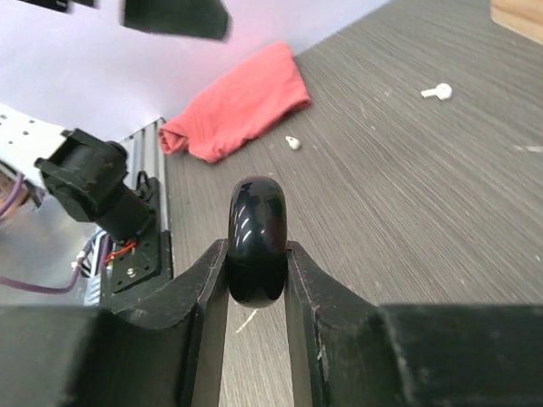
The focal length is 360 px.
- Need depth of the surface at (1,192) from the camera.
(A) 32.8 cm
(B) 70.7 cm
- (B)
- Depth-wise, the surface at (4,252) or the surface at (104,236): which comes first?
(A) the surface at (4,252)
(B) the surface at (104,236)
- (B)
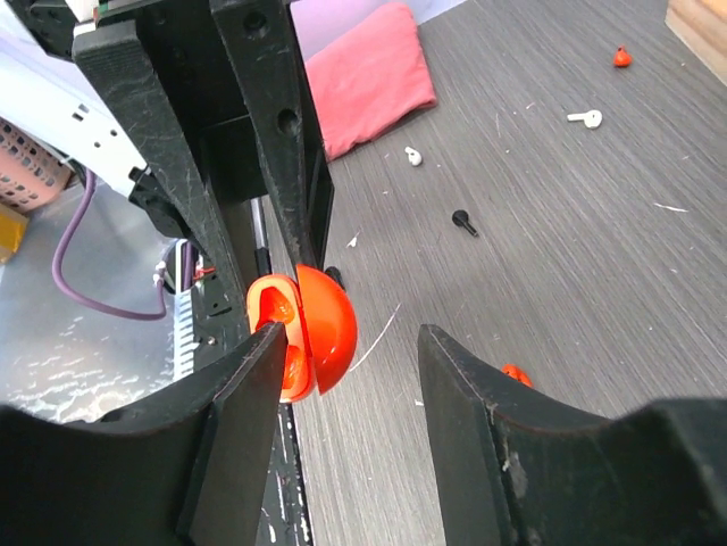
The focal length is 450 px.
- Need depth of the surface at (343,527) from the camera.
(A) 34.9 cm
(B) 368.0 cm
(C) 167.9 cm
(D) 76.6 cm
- (A)
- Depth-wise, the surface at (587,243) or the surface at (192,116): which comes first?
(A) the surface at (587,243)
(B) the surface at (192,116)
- (B)
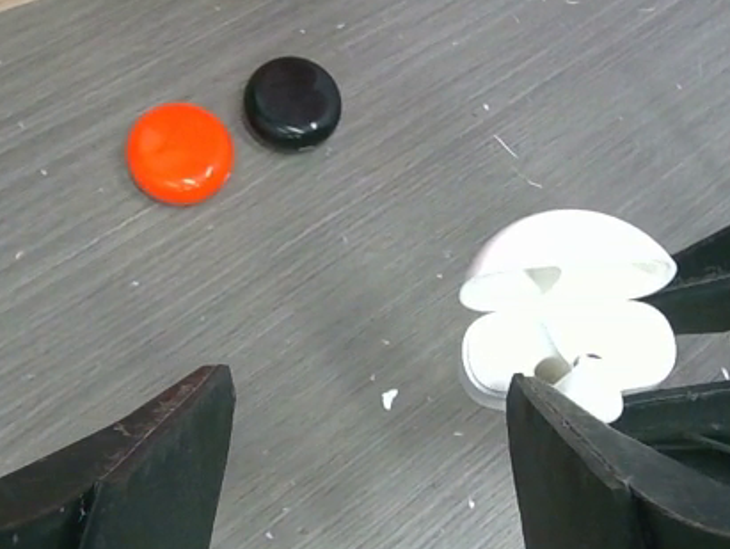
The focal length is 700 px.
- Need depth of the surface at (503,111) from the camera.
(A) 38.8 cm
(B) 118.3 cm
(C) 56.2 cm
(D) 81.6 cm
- (A)
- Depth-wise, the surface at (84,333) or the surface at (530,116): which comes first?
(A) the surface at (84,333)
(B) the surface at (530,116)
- (A)
